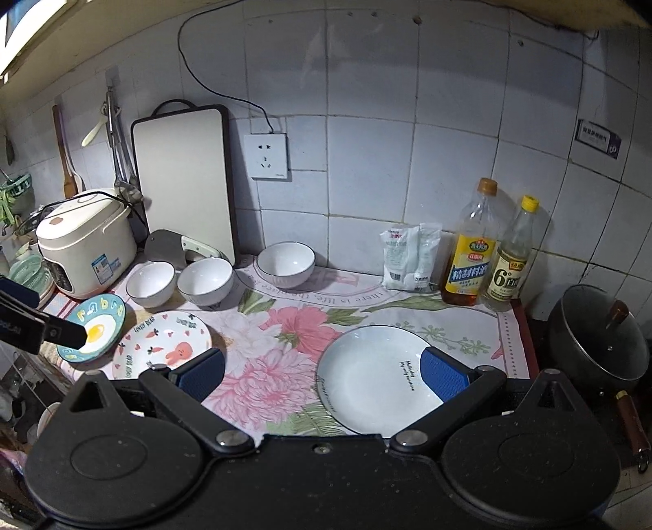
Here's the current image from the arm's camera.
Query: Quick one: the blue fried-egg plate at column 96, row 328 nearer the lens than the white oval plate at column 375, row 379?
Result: No.
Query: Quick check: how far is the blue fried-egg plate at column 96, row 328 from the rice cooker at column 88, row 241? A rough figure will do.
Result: 196 millimetres.
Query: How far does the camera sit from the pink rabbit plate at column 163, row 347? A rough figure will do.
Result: 498 millimetres.
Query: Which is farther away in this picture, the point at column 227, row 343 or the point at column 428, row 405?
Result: The point at column 227, row 343.
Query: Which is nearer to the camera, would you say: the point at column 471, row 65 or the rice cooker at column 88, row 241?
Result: The point at column 471, row 65.
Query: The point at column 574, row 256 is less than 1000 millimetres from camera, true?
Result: Yes.
